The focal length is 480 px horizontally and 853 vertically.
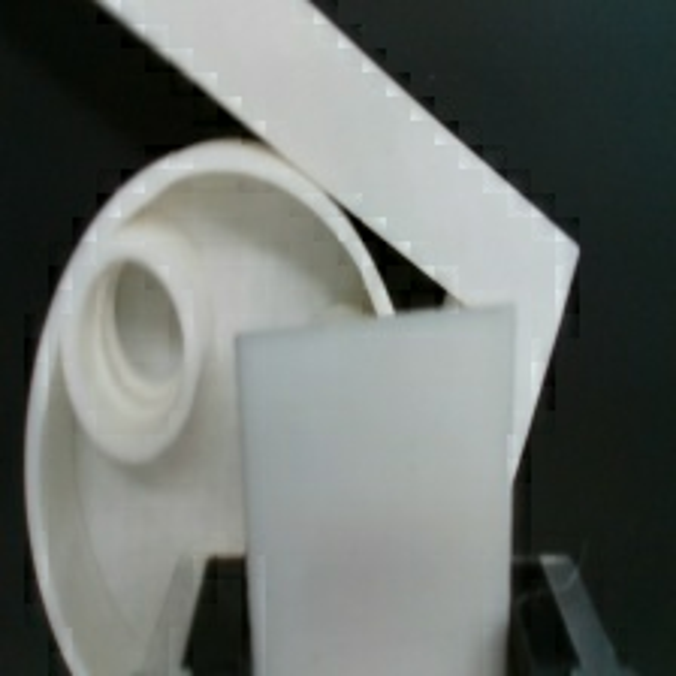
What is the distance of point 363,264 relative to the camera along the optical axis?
119 mm

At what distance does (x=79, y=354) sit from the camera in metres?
0.120

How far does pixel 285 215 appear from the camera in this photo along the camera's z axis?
0.439 feet

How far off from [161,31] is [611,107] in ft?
0.436

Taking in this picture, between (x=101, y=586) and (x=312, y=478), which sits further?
(x=101, y=586)

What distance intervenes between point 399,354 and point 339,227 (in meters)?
0.051

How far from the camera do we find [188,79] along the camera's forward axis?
13.7 cm

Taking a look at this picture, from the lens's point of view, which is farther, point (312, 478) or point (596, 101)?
point (596, 101)

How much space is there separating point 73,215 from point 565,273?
0.452 ft

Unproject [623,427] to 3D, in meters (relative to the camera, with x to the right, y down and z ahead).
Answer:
(0.098, 0.019, 0.167)

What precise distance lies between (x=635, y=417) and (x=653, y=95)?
6.1 centimetres

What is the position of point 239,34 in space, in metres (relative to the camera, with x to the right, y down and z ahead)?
(-0.024, -0.038, 0.109)

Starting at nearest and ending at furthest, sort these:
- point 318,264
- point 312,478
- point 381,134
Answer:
point 312,478 < point 381,134 < point 318,264

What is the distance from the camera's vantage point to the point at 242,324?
0.140 meters

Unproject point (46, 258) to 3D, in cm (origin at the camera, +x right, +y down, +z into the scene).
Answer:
(-8.7, -1.2, 14.0)

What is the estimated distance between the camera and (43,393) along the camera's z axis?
0.117 meters

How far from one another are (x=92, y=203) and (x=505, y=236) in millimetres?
116

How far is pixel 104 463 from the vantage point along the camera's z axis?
5.58 inches

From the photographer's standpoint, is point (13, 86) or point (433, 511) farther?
point (13, 86)

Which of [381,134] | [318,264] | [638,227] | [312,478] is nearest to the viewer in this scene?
[312,478]

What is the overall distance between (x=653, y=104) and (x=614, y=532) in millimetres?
84

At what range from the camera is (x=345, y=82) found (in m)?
0.113

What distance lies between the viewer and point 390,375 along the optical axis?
0.230 ft
